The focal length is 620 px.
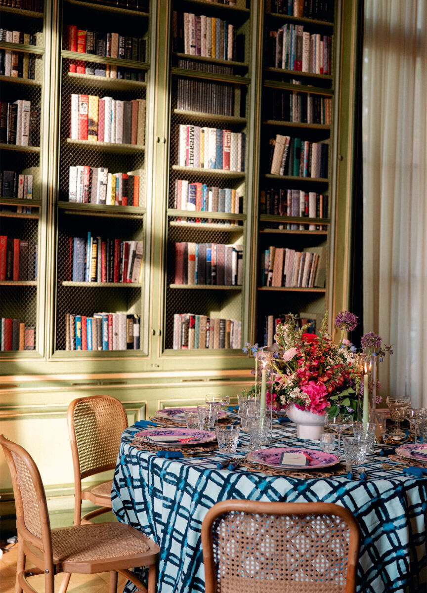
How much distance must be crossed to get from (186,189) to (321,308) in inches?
46.1

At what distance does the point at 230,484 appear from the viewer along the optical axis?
5.91 ft

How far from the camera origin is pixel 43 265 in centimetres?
334

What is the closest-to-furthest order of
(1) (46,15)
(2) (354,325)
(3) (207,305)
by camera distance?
(2) (354,325), (1) (46,15), (3) (207,305)

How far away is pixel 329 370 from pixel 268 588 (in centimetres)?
87

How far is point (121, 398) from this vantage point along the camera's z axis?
137 inches

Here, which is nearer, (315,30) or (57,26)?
(57,26)

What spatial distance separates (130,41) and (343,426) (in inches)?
100

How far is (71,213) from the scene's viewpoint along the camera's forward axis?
342cm

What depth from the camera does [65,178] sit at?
3422 mm

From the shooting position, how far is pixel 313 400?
85.5 inches

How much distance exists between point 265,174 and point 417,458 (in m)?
2.29

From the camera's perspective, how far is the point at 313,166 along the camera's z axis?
3967 mm

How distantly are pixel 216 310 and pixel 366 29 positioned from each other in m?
2.14

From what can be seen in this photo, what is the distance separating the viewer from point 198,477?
183 cm

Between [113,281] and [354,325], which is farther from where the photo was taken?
[113,281]

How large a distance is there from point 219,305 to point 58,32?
1.85 meters

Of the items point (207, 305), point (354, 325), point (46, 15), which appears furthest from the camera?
point (207, 305)

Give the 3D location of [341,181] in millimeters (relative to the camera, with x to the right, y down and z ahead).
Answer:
(825, -745, 3986)

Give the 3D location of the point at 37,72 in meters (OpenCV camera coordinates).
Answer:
(-0.95, -1.21, 3.35)

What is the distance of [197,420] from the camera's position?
2385 mm

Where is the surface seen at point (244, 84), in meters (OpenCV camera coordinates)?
(0.19, -1.31, 3.80)
